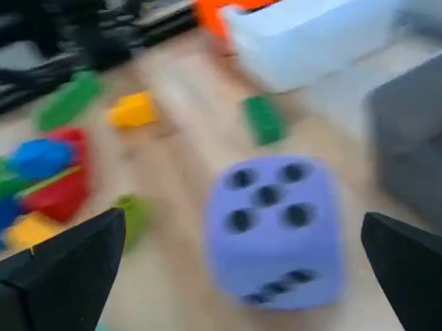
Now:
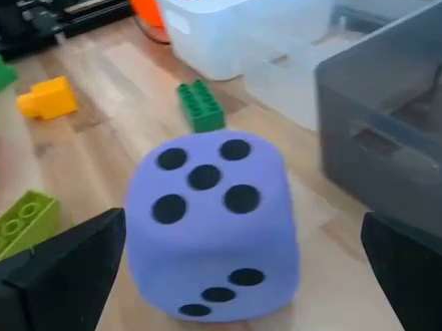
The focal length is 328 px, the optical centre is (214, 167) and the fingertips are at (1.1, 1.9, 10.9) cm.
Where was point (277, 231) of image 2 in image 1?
[326, 242]
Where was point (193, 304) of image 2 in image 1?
[255, 294]
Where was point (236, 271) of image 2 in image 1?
[290, 271]
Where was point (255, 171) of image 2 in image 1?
[309, 191]
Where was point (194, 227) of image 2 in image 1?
[259, 236]
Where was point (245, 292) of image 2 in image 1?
[298, 287]
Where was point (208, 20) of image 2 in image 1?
[272, 40]
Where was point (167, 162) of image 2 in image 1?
[236, 182]
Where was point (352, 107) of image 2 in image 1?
[396, 138]
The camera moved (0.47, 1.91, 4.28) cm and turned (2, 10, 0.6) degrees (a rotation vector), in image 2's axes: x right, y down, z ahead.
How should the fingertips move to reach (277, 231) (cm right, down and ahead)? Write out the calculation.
Same point in image 1: (326, 242)
Lens distortion: small
Without the rotation = (326, 242) rotated by (-2, -10, -0.6) degrees = (267, 250)
Disparity in y = 250 − 231 = 19 px
Pixels from centre = 250 − 167 = 83 px
Depth = (focal length × move down − pixels from centre × move ahead) / disparity = (328 × 1.91 − 83 × 4.28) / 19 = (626.48 − 355.24) / 19 = 271.24 / 19 = 14.3 cm
Right of the camera = (x − centre x) × depth / focal length = (277 − 214) × 14.3 / 328 = 2.7 cm
Down from the camera = (y − centre y) × depth / focal length = (231 − 167) × 14.3 / 328 = 2.8 cm
Offset = (right, down, depth) − fingertips = (2.7, 2.8, 14.3) − (1.1, 1.9, 10.9) = (1.6, 0.9, 3.4) cm
Between the fingers? no
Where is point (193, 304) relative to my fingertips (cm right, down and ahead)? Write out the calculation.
Same point in image 1: (255, 294)
Lens distortion: small
Without the rotation = (255, 294) rotated by (-2, -10, -0.6) degrees = (199, 306)
Disparity in x = 199 − 193 = 6 px, too small to triangulate
Estimated depth ≈ 15.8 cm
Right of the camera = (x − centre x) × depth / focal length = (193 − 214) × 15.8 / 328 = -1.0 cm
Down from the camera = (y − centre y) × depth / focal length = (304 − 167) × 15.8 / 328 = 6.6 cm
Offset = (right, down, depth) − fingertips = (-1.0, 6.6, 15.8) − (1.1, 1.9, 10.9) = (-2.1, 4.7, 4.9) cm
Between the fingers? no
